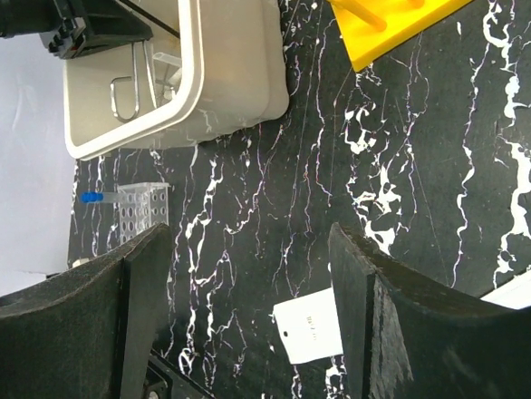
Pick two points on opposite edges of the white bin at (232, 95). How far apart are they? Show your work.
Actual size ≈ 22.7 cm
Edges: (66, 66), (282, 44)
Size in pixels = √((282 - 66)² + (66 - 44)²) = 217 px
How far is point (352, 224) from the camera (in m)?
0.349
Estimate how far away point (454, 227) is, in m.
0.293
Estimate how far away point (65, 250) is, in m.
0.801
